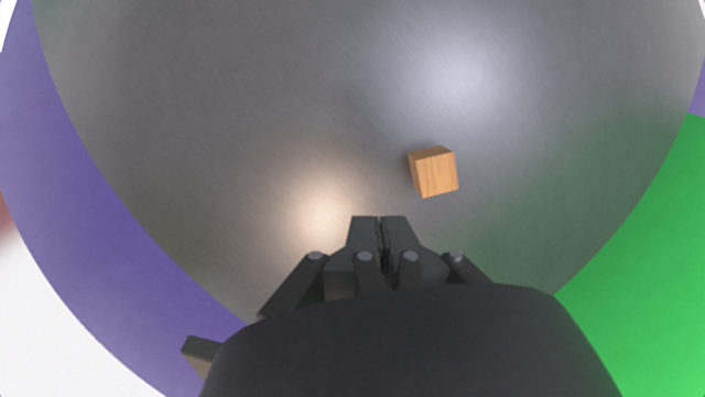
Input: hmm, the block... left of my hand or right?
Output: right
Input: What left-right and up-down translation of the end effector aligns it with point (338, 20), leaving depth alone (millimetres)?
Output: left: 21 millimeters; up: 110 millimeters
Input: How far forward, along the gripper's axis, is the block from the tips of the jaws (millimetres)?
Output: 42 millimeters
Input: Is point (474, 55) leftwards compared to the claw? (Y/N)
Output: N
